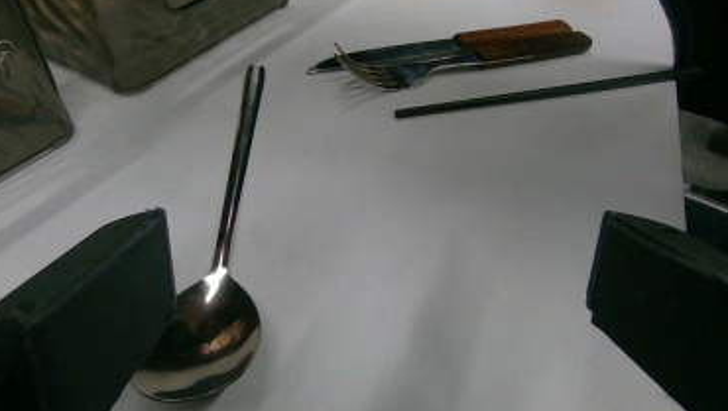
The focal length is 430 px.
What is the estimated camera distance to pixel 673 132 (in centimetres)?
25.9

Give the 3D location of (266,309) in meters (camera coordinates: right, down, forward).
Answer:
(-0.034, 0.036, 0.148)

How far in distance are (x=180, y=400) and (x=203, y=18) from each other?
0.653ft

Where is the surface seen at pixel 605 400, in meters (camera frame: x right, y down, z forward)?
(0.080, 0.064, 0.146)

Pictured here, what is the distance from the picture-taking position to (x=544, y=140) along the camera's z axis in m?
0.24

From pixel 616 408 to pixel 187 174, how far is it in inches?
7.21

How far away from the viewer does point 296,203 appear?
0.18 metres

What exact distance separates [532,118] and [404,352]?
0.541 ft

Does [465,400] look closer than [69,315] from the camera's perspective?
No

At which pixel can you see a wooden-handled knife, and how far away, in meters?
[475, 44], 0.282 meters

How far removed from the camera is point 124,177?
0.578 ft

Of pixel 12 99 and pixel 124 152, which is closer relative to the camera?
pixel 12 99

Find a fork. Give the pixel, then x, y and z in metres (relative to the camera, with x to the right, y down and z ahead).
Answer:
[388, 69], at (0.014, -0.081, 0.255)

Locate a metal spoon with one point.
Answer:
(205, 339)

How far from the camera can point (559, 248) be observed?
0.614 feet

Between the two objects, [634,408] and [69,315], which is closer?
[69,315]

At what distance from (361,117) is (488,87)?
90 mm

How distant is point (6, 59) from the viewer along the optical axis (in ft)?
0.48

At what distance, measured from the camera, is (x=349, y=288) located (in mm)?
159

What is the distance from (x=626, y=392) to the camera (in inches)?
5.87
